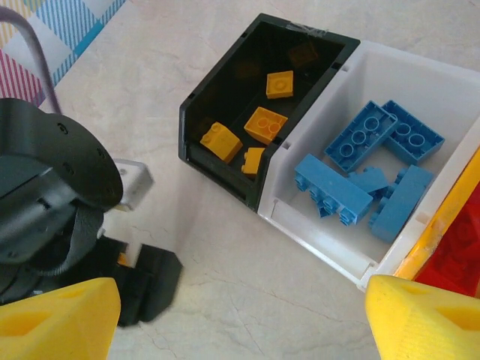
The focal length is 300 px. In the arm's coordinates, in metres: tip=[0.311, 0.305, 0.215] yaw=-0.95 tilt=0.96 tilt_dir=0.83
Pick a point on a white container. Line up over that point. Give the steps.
White container: pixel (322, 232)
Going straight down, the gripper lands at: (305, 315)
Offset right in the image ≈ 0.026 m
Offset up in the image ≈ 0.060 m
Image right, in the arm's axes = (cos(yaw), sin(yaw)) = (cos(-0.95), sin(-0.95)) = (0.582, -0.813)
Image up, in the arm's axes = (-sin(yaw), cos(yaw)) = (0.813, 0.582)
Move = offset right · image right + offset up · image up = 0.026 · (0.582, -0.813) + 0.060 · (0.813, 0.582) = (0.064, 0.014) m
Goal = tip + move = (0.311, 0.305) + (0.064, 0.014) = (0.375, 0.319) m
Distance to move = √(0.064² + 0.014²) = 0.066 m
Lined up before the move (within 0.02 m)? 0.066 ≥ 0.02, so no
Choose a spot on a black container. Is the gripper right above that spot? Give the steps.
Black container: pixel (217, 176)
Going straight down, the gripper lands at: (305, 315)
Offset right in the image ≈ -0.072 m
Offset up in the image ≈ 0.134 m
Image right, in the arm's axes = (cos(yaw), sin(yaw)) = (cos(-0.95), sin(-0.95)) = (0.582, -0.813)
Image up, in the arm's axes = (-sin(yaw), cos(yaw)) = (0.813, 0.582)
Move = offset right · image right + offset up · image up = -0.072 · (0.582, -0.813) + 0.134 · (0.813, 0.582) = (0.067, 0.137) m
Goal = tip + move = (0.311, 0.305) + (0.067, 0.137) = (0.378, 0.442) m
Distance to move = √(0.067² + 0.137²) = 0.153 m
Lined up (within 0.02 m)? 0.153 ≥ 0.02, so no
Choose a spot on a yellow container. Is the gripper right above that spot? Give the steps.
Yellow container: pixel (439, 225)
Going straight down, the gripper lands at: (305, 315)
Offset right in the image ≈ 0.099 m
Offset up in the image ≈ 0.047 m
Image right, in the arm's axes = (cos(yaw), sin(yaw)) = (cos(-0.95), sin(-0.95)) = (0.582, -0.813)
Image up, in the arm's axes = (-sin(yaw), cos(yaw)) = (0.813, 0.582)
Move = offset right · image right + offset up · image up = 0.099 · (0.582, -0.813) + 0.047 · (0.813, 0.582) = (0.096, -0.053) m
Goal = tip + move = (0.311, 0.305) + (0.096, -0.053) = (0.407, 0.252) m
Distance to move = √(0.096² + (-0.053)²) = 0.110 m
Lined up (within 0.02 m)? 0.110 ≥ 0.02, so no
